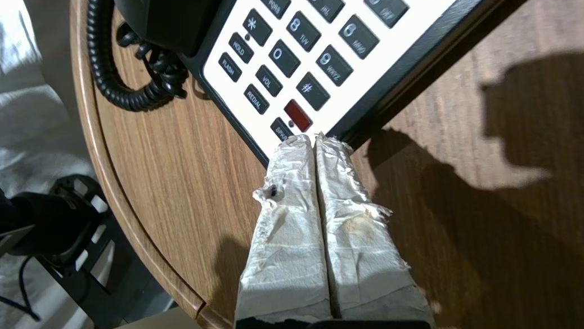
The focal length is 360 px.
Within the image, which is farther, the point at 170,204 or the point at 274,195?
the point at 170,204

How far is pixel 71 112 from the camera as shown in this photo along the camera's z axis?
530mm

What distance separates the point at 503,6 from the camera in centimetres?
15.0

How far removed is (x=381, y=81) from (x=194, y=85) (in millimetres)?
147

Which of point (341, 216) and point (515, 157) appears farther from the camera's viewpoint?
point (515, 157)

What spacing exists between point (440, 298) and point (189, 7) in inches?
7.55

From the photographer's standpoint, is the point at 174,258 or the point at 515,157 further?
the point at 174,258

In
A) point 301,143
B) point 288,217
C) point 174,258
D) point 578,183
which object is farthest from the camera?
point 174,258

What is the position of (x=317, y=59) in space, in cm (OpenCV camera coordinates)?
(1.0, -4.3, 15.2)

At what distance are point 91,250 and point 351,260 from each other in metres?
0.56

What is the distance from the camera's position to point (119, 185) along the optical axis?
308 millimetres

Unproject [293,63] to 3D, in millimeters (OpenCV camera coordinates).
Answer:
(0, -44, 158)

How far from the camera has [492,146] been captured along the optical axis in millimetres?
162

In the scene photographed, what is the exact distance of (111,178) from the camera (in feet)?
1.01

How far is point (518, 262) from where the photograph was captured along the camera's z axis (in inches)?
6.49

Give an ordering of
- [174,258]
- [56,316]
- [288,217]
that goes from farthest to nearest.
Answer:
[56,316] → [174,258] → [288,217]

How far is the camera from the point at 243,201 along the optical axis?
0.791ft

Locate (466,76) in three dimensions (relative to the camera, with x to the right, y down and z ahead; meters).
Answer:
(0.077, -0.039, 0.162)

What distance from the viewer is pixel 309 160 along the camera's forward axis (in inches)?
4.23

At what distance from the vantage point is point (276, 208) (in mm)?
92

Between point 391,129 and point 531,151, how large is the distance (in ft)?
0.20

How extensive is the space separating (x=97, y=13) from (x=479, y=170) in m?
0.28

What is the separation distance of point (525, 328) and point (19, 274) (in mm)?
826
